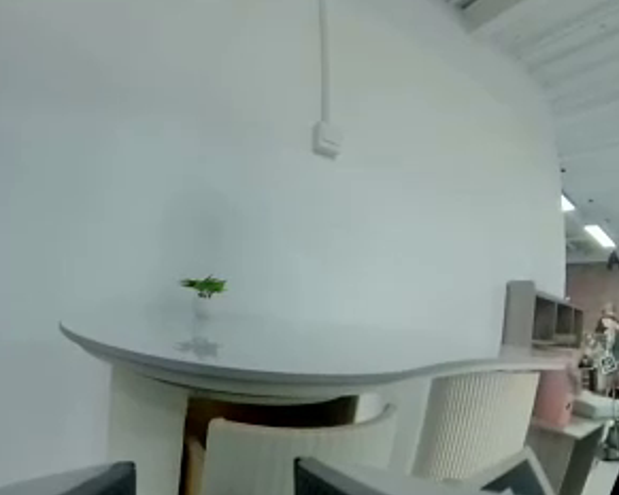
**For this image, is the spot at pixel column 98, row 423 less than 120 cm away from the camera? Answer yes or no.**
Yes

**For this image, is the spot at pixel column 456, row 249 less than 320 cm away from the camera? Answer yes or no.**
Yes

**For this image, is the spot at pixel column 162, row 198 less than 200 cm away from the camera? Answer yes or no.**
Yes

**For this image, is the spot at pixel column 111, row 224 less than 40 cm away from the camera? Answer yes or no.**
No

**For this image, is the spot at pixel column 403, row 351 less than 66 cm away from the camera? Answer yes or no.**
No

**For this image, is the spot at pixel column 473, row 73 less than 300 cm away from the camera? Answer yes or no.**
Yes

